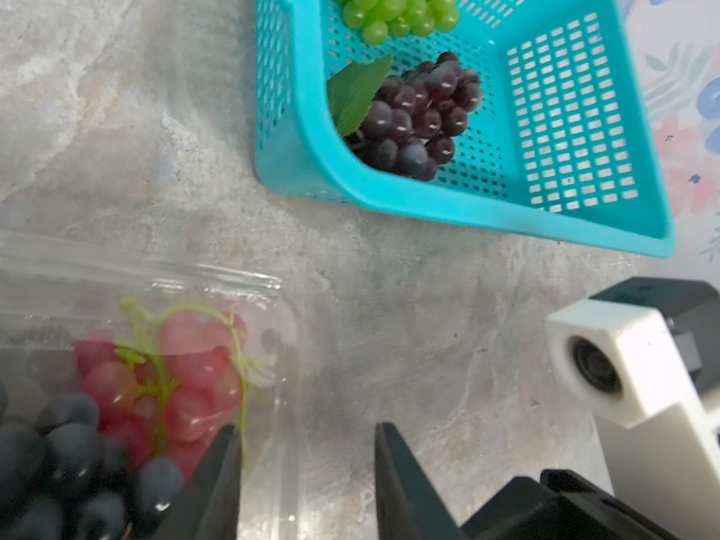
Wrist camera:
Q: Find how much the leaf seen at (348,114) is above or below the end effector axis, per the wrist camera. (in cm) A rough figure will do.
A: Up 3 cm.
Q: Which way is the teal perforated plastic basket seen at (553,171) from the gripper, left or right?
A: Right.
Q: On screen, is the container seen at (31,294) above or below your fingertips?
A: Above.
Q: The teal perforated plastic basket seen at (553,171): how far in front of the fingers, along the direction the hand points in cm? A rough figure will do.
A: Around 28 cm.
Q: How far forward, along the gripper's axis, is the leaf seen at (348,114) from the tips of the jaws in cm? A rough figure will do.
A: Around 15 cm.
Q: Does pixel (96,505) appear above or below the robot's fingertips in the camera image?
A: Below.
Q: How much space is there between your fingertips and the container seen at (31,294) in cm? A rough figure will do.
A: Around 13 cm.
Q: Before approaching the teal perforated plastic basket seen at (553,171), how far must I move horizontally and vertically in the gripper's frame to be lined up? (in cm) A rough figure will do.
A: Right 22 cm; down 5 cm.
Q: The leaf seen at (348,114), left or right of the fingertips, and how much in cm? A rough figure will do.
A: Right 2 cm.
